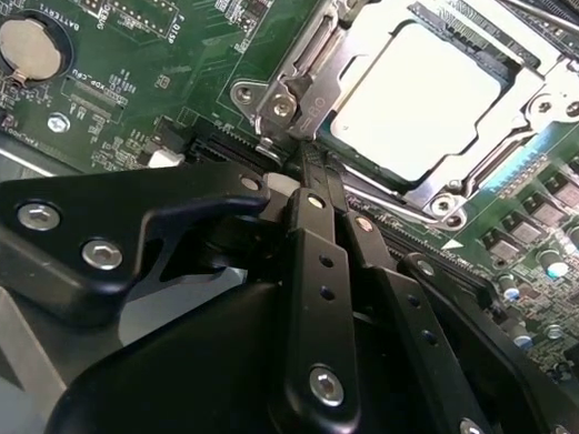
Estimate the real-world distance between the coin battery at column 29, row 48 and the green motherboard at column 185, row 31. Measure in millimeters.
50 millimeters
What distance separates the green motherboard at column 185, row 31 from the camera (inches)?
5.3 inches
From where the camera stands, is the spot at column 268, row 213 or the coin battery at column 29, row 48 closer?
the spot at column 268, row 213
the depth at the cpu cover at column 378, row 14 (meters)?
0.124 meters
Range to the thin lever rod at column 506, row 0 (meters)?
0.124 meters
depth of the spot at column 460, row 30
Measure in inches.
5.1 inches
